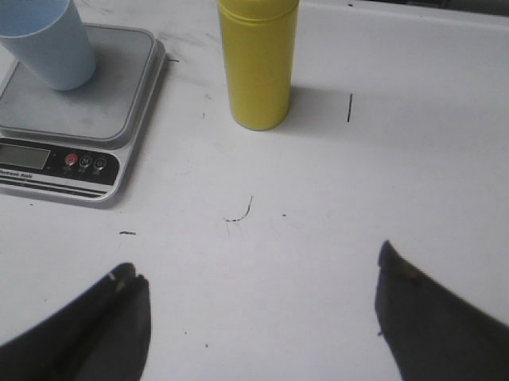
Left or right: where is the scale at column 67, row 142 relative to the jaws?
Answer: Left.
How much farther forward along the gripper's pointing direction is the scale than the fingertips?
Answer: 280 mm.
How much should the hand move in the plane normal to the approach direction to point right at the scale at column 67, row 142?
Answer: 188 mm left / 30 mm down.
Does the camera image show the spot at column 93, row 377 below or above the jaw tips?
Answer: Below.
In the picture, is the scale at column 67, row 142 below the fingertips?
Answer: No.
